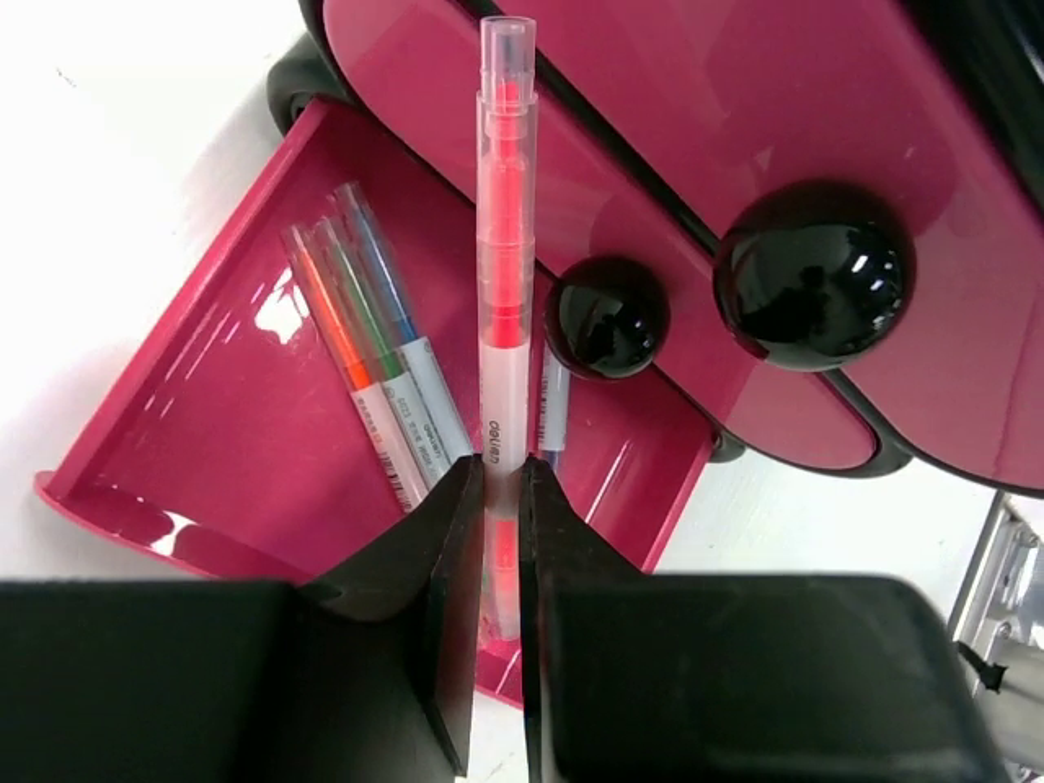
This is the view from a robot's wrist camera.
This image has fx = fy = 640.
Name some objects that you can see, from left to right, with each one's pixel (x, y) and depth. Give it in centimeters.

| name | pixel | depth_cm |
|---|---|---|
| orange marker pen | [327, 310] | 19.8 |
| blue marker pen | [380, 271] | 20.4 |
| green marker pen | [415, 421] | 20.7 |

